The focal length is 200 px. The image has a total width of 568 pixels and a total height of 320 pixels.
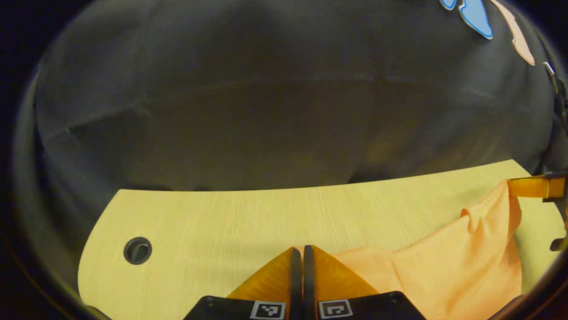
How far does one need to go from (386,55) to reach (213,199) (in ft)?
1.121

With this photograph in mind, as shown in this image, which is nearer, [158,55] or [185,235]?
[158,55]

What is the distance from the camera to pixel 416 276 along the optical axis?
0.142 m

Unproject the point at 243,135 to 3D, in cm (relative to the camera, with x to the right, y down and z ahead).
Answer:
(-5.3, -3.6, 24.6)

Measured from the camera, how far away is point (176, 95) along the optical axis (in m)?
0.206

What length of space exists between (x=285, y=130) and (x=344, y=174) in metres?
0.125

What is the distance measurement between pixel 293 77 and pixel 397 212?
0.255m

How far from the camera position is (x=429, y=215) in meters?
0.222

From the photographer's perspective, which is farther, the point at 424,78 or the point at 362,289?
the point at 424,78

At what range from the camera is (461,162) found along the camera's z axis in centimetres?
30.0

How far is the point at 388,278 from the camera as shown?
0.491ft

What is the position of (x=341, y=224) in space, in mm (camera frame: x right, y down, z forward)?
(76, 97, 236)

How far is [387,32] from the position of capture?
0.168m

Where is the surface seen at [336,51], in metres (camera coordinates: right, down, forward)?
(0.058, -0.146, 0.187)

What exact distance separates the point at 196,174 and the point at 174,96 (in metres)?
0.137

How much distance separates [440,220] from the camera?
21.0cm

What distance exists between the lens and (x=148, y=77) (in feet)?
0.610

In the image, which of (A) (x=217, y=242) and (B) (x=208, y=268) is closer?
(B) (x=208, y=268)

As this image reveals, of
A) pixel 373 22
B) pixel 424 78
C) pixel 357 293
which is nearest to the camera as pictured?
pixel 357 293

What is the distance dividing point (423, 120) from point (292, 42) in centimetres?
23.4

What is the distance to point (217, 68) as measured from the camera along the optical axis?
193 mm

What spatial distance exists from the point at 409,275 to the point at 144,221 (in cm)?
38.2

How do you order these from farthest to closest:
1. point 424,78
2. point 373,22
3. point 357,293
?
point 424,78, point 373,22, point 357,293
